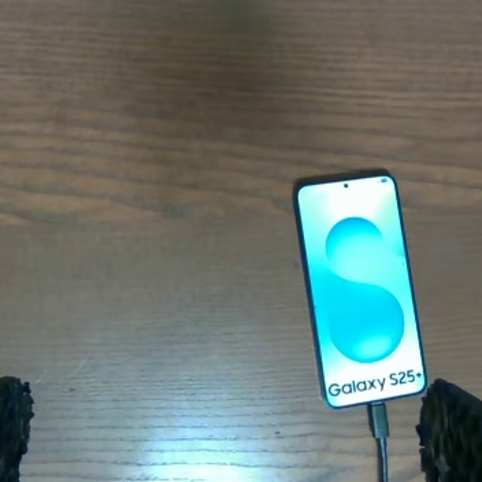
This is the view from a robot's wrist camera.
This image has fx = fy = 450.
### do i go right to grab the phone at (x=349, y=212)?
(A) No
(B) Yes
B

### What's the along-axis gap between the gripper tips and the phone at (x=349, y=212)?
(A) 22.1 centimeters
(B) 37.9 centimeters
A

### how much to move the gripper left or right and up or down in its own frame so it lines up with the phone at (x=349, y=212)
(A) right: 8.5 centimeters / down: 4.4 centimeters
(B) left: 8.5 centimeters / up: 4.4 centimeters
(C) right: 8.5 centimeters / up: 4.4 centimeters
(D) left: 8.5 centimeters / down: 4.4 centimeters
A

